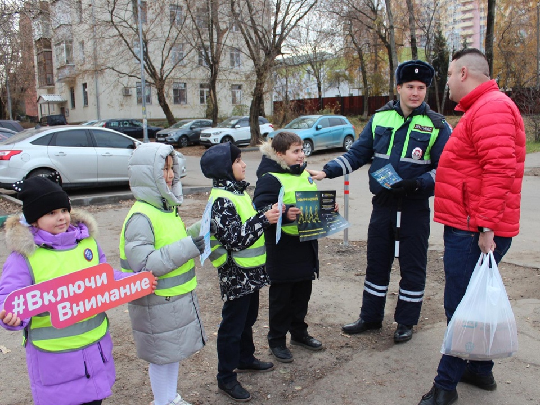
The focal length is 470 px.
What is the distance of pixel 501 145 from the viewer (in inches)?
103

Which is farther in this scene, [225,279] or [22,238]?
[225,279]

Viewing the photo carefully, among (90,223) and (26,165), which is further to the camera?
(26,165)

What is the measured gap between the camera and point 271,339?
360 cm

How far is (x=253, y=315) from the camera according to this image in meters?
3.33

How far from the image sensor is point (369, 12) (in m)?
30.6

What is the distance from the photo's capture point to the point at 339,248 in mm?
6410

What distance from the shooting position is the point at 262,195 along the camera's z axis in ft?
11.1

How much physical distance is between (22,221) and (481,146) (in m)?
2.48

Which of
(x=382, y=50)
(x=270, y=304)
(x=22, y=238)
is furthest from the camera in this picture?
(x=382, y=50)

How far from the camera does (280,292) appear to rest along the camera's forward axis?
3514 millimetres

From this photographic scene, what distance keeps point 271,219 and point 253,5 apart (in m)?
19.5

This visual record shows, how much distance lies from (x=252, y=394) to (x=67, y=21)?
15.0 meters

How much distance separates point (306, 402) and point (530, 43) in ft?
135

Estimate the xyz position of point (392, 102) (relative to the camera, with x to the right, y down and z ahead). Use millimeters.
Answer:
(1011, -825, 3900)

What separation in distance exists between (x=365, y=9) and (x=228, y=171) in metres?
30.8

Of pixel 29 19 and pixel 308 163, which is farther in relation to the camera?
pixel 308 163

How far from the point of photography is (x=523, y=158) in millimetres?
2885

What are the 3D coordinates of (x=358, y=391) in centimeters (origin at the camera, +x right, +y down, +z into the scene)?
(58, 125, 311)

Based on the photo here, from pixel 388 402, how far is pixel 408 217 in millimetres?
1433

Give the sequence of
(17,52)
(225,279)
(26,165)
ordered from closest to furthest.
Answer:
(225,279) < (26,165) < (17,52)

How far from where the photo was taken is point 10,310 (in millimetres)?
2039

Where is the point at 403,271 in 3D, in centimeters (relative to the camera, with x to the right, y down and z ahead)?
(109, 56, 385)
